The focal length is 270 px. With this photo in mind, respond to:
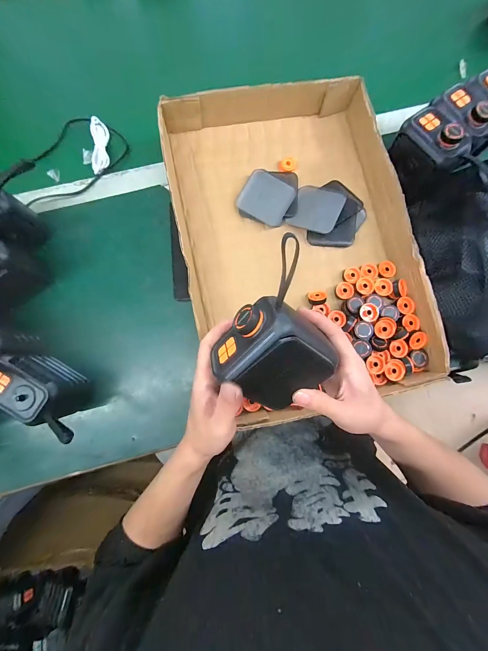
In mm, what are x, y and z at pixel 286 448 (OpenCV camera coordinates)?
(61, 177, 384)

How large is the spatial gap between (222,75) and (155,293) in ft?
2.411

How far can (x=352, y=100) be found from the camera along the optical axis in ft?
1.388

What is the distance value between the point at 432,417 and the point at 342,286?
106.0cm

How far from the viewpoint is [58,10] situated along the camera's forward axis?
0.569 meters

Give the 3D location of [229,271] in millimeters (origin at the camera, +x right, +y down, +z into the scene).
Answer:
(-22, -82, 402)

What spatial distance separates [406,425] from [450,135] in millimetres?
357

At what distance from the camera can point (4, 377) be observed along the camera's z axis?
11.88 inches

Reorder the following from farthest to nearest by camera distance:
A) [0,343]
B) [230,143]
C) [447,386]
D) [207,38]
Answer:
[447,386] → [207,38] → [230,143] → [0,343]

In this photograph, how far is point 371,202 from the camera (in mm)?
423

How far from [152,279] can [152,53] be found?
690 mm

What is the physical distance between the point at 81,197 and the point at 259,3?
0.682m

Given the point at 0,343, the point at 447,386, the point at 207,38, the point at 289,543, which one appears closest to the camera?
the point at 289,543

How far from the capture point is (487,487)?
0.307 m

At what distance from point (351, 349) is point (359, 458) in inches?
7.29

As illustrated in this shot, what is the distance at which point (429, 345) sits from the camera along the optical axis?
1.220ft

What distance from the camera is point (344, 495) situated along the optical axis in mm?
280

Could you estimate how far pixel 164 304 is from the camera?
0.404 meters

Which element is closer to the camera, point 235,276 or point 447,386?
point 235,276

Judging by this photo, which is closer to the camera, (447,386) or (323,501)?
(323,501)

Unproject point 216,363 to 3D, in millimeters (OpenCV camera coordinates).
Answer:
(-25, 34, 242)

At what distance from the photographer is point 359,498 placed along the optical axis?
0.272 metres

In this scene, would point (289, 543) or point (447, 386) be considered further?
point (447, 386)
